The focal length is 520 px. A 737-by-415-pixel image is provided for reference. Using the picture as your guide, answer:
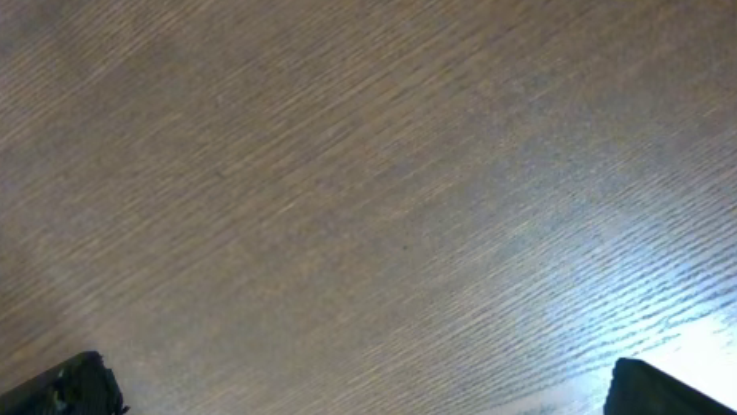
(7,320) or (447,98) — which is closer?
(447,98)

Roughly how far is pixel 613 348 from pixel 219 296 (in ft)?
0.69

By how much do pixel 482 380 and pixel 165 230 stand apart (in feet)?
0.62

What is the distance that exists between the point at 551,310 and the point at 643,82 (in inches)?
4.88

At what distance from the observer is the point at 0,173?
27.3 centimetres

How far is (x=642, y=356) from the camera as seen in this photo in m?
0.28

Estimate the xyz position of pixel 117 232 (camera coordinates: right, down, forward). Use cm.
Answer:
(-13.6, 1.3, 27.6)

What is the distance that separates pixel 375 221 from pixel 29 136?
19.0cm

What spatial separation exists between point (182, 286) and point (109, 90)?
111 mm

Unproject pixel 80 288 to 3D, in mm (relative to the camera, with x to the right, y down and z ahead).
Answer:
(-158, 44, 281)

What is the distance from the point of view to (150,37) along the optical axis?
10.23 inches

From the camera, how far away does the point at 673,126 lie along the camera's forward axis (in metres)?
0.26

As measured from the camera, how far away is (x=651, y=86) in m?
0.26

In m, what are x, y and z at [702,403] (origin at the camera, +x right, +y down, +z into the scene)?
(0.047, 0.028, 0.075)

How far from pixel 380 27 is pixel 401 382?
0.611 ft

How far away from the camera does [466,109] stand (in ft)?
0.85

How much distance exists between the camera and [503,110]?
260mm

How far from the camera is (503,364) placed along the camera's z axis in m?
0.28

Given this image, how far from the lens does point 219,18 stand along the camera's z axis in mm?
257

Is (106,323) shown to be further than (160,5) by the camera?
Yes

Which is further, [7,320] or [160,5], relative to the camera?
[7,320]
